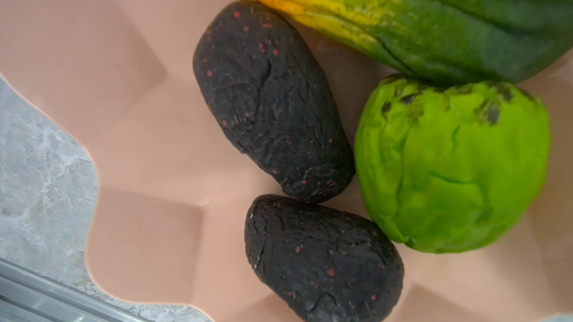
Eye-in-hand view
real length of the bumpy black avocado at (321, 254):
72 mm.
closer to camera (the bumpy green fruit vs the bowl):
The bumpy green fruit.
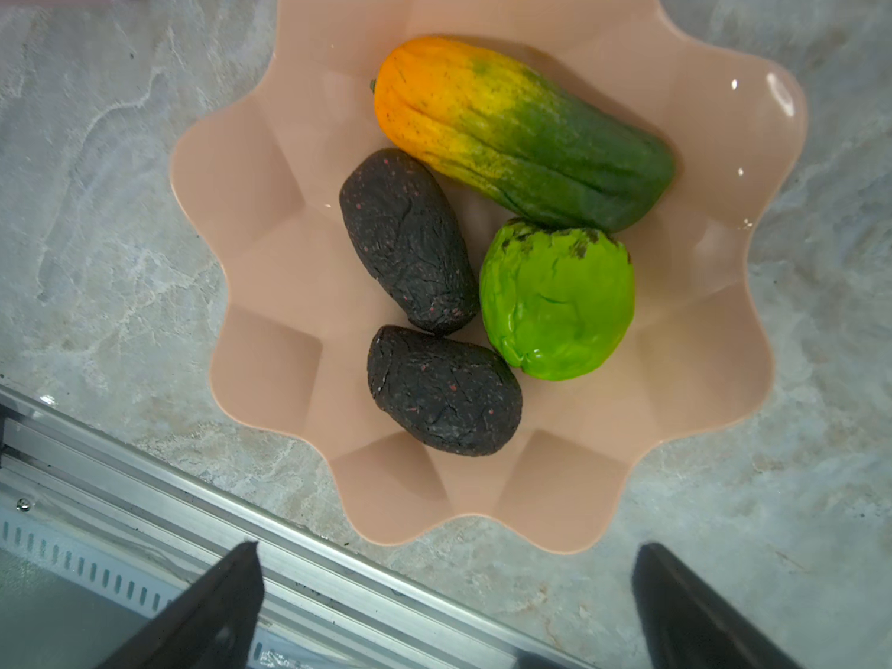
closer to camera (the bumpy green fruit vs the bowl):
The bumpy green fruit.
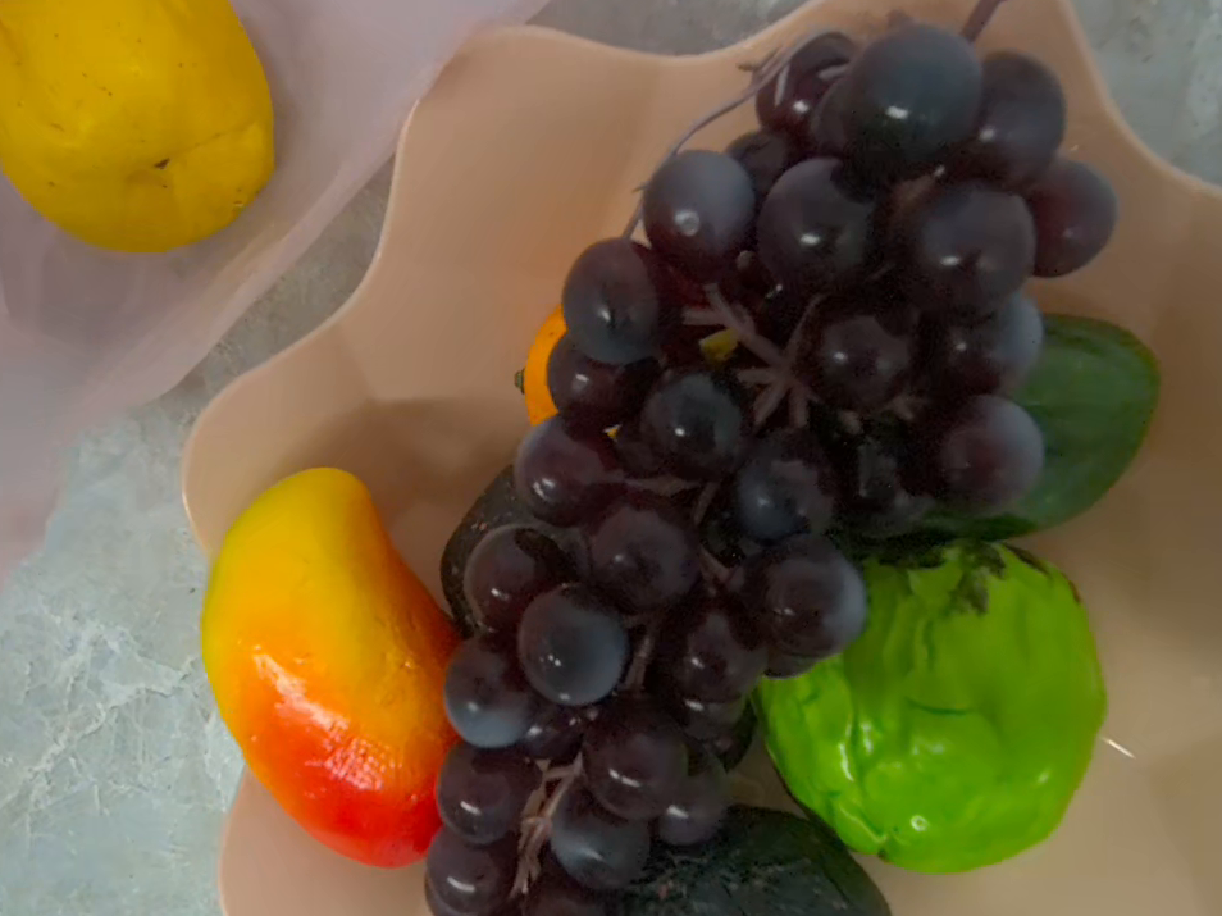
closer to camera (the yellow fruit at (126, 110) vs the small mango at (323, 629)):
The small mango.
